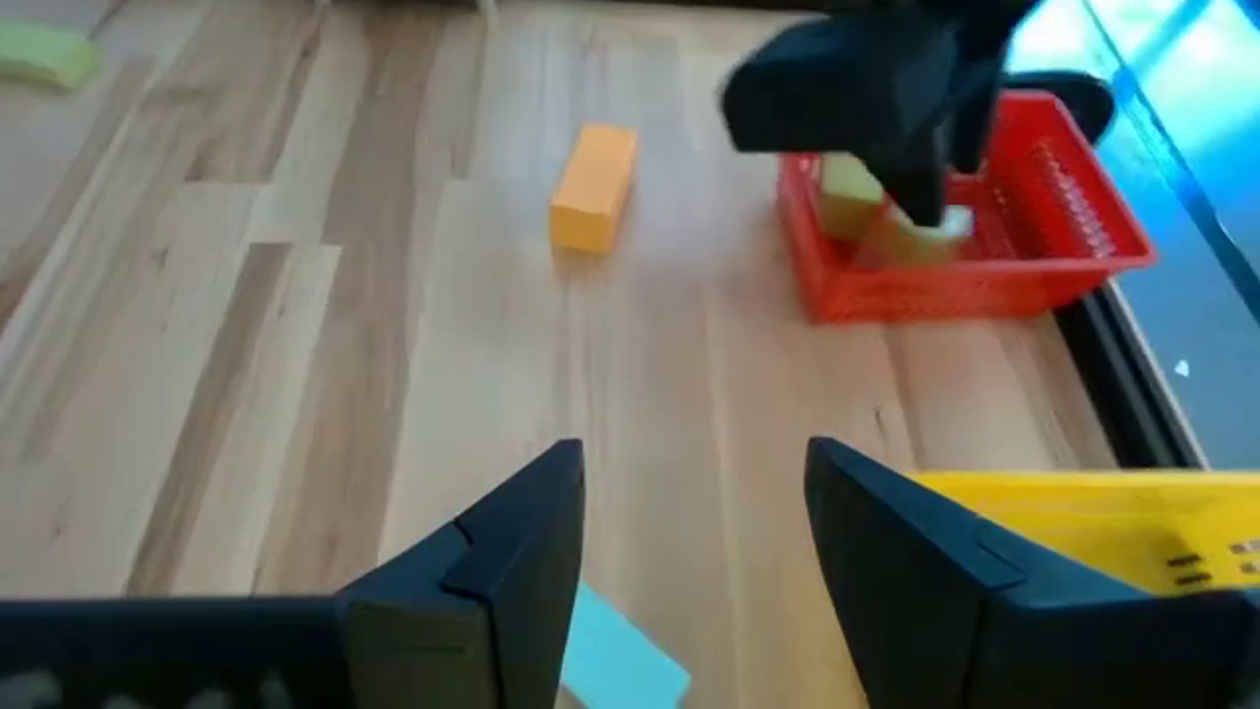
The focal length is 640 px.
Which way along the image's horizontal axis does the orange block at (597,182) need to go to meet the yellow bin at (1103,522)? Reply with left or right. Answer in JSON.
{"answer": "right"}

For grasp planning: is the width of the orange block at (597,182) less than 7 centimeters? Answer in JSON.
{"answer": true}

How do I get the teal block at (621,660) to the location of the orange block at (597,182)? Answer in camera directions: left/right, up/down, forward/back. Use cm. Count right and down and forward as positive. Answer in JSON.
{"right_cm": -1.4, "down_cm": -18.7, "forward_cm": 9.0}

The orange block at (597,182) is the goal: which vertical direction on screen gets the yellow bin at (1103,522) there? Answer in JSON.
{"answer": "up"}

